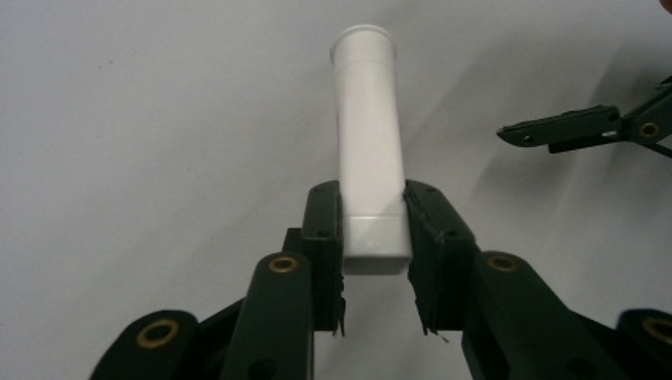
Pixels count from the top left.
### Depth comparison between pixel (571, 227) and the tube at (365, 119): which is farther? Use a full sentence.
Of the pair pixel (571, 227) and the tube at (365, 119), the one farther out is pixel (571, 227).

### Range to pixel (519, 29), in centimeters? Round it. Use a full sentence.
The camera sees pixel (519, 29) at a depth of 22 centimeters.

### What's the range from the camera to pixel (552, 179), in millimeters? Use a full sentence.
Pixel (552, 179) has a depth from the camera of 170 millimeters.

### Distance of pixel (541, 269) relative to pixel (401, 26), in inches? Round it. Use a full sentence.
The distance of pixel (401, 26) from pixel (541, 269) is about 6 inches.

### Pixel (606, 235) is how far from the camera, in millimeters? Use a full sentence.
Relative to the camera, pixel (606, 235) sits at a depth of 157 millimeters.

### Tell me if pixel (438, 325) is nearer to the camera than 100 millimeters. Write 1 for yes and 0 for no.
1

